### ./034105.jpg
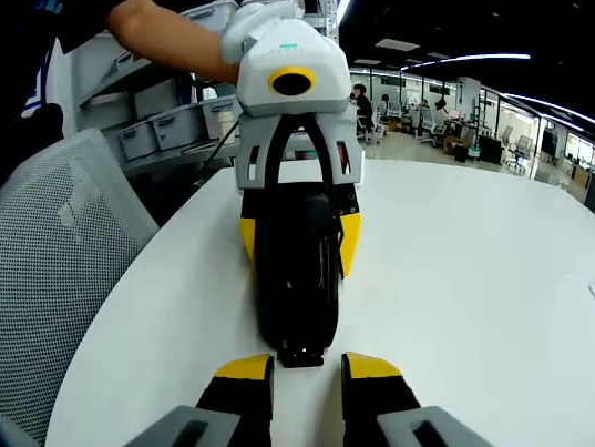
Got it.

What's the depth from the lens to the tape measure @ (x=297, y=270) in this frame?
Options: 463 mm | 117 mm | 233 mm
117 mm
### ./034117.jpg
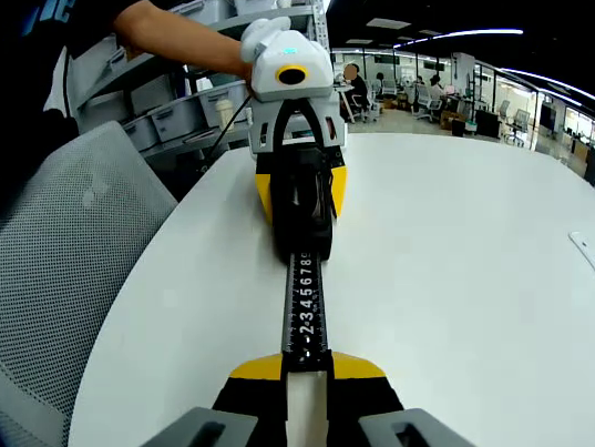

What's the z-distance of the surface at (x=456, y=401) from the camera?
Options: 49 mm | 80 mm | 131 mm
80 mm
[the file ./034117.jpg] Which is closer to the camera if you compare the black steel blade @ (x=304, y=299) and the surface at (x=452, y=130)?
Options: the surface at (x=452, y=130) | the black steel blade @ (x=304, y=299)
the black steel blade @ (x=304, y=299)
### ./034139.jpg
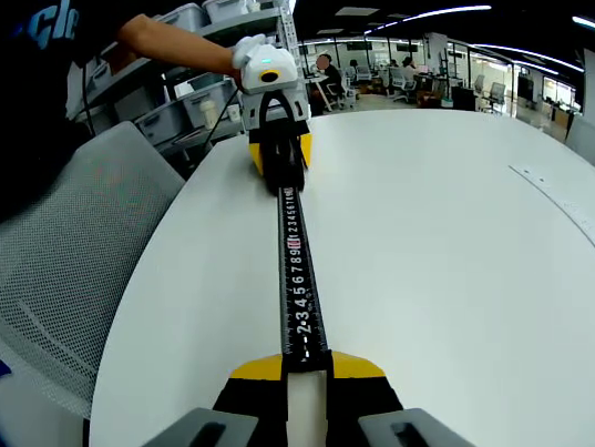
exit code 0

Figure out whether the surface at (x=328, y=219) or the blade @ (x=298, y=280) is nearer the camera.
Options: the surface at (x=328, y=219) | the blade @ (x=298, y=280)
the blade @ (x=298, y=280)
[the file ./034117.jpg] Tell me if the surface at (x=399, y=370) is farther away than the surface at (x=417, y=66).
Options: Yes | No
No
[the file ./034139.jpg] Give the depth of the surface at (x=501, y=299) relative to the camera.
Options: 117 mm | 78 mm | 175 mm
117 mm
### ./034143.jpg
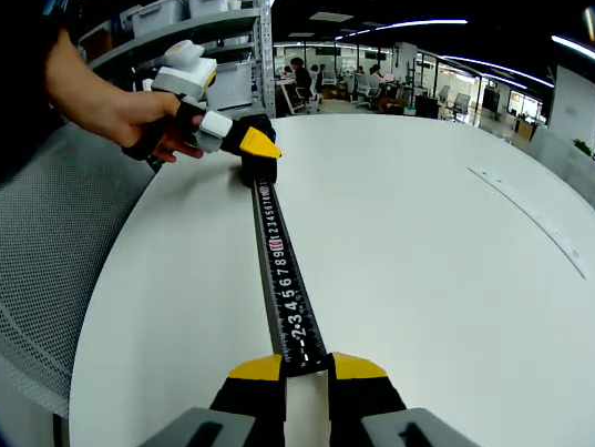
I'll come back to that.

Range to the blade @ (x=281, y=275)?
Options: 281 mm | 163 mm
163 mm
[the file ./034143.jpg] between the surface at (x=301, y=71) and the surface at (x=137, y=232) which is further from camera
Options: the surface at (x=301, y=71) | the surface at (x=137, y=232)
the surface at (x=301, y=71)
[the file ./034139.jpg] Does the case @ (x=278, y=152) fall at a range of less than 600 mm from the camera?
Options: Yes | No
Yes
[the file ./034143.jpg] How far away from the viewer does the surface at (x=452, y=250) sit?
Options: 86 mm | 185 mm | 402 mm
185 mm
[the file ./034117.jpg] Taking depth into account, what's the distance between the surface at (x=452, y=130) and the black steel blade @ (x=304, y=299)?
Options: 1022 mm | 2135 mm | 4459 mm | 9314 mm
4459 mm
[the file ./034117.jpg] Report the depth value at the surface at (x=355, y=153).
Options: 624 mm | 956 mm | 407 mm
407 mm
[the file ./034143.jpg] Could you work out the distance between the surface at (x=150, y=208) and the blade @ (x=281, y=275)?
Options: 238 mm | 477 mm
238 mm
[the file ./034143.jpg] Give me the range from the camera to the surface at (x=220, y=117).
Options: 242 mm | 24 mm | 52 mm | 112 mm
242 mm
